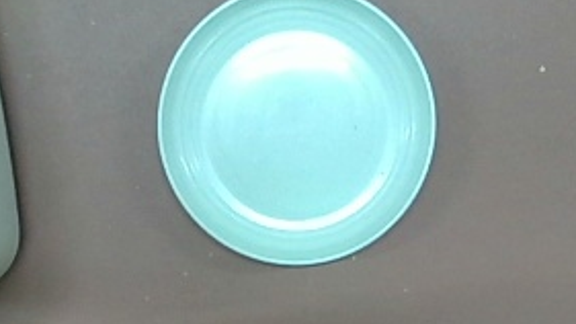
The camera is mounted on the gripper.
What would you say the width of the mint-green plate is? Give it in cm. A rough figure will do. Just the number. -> 20
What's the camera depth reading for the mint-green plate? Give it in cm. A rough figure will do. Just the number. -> 58
